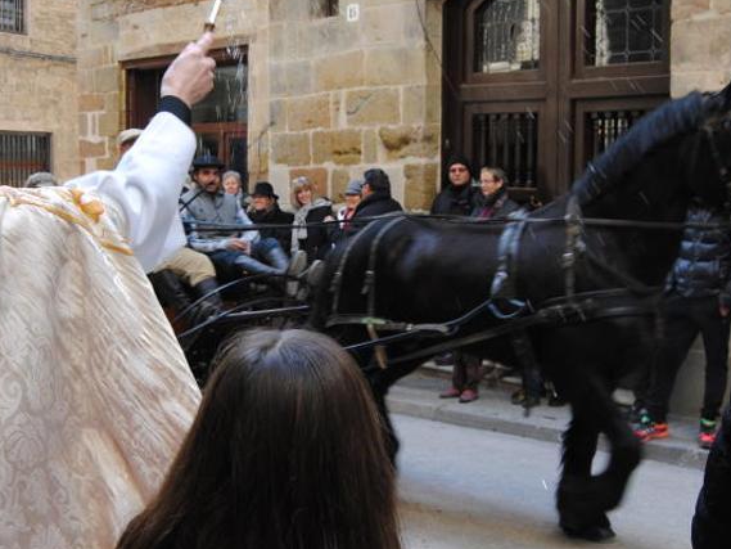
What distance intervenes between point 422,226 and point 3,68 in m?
17.5

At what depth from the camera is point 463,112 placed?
9.63 metres

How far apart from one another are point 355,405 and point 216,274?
559 cm

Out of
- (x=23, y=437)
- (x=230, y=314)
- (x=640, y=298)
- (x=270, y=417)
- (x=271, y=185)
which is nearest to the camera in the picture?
(x=270, y=417)

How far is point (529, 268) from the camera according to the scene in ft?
17.2

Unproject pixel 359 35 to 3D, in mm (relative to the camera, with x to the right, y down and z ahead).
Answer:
(-60, -2176, 9886)

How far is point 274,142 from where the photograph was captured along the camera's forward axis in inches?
420

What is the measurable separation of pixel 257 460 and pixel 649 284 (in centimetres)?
412

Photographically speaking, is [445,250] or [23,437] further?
[445,250]

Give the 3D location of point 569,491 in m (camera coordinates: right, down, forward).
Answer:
(0.94, 1.01, 5.12)

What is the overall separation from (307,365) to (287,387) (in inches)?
1.6

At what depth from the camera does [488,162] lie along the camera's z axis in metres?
9.59

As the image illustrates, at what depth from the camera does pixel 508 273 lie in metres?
5.25

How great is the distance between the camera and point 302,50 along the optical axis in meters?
10.3

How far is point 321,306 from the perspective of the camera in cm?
597

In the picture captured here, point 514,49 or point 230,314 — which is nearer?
point 230,314

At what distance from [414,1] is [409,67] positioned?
1.85ft

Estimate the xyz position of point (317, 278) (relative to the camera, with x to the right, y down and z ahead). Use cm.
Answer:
(-27, 2, 608)

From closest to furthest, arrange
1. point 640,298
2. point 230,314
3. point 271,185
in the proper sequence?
point 640,298
point 230,314
point 271,185

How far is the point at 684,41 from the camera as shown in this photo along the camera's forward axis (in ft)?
25.7

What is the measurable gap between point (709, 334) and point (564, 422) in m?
1.21

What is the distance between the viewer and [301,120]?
10400 mm

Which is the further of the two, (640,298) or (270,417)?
(640,298)
